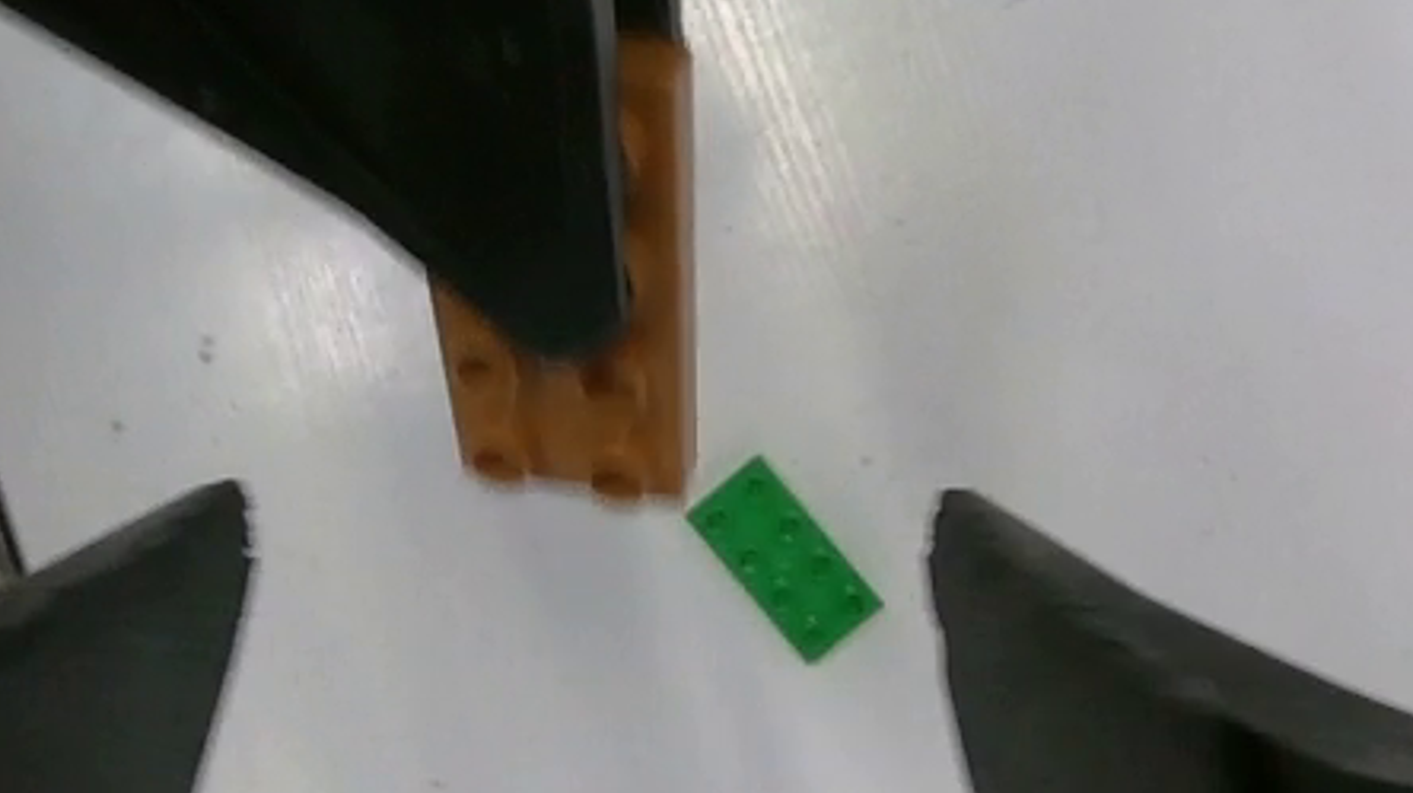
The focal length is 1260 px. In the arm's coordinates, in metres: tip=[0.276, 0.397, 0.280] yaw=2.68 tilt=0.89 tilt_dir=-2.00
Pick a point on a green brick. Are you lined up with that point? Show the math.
Green brick: at (749, 517)
Spot straight below the gripper: (590, 508)
Offset right in the picture ≈ 0.029 m
Offset up in the picture ≈ -0.028 m
Picture right, in the arm's axes = (cos(yaw), sin(yaw)) = (cos(2.68), sin(2.68)) = (-0.895, 0.445)
Picture up, in the arm's axes = (-sin(yaw), cos(yaw)) = (-0.445, -0.895)
Move = offset right × picture right + offset up × picture up = 0.029 × (-0.895, 0.445) + (-0.028) × (-0.445, -0.895) = (-0.013, 0.038) m
Goal = tip + move = (0.276, 0.397) + (-0.013, 0.038) = (0.263, 0.435) m
Length of the move = √((-0.013)² + 0.038²) = 0.040 m
Lined up (within 0.02 m)? 0.040 ≥ 0.02, so no
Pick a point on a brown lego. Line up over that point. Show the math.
Brown lego: at (609, 421)
Spot straight below the gripper: (590, 508)
Offset right in the picture ≈ 0.003 m
Offset up in the picture ≈ 0.012 m
Picture right, in the arm's axes = (cos(yaw), sin(yaw)) = (cos(2.68), sin(2.68)) = (-0.895, 0.445)
Picture up, in the arm's axes = (-sin(yaw), cos(yaw)) = (-0.445, -0.895)
Move = offset right × picture right + offset up × picture up = 0.003 × (-0.895, 0.445) + 0.012 × (-0.445, -0.895) = (-0.008, -0.009) m
Goal = tip + move = (0.276, 0.397) + (-0.008, -0.009) = (0.268, 0.388) m
Length of the move = √((-0.008)² + (-0.009)²) = 0.012 m
Already lined up (within 0.02 m)? 0.012 < 0.02, so yes
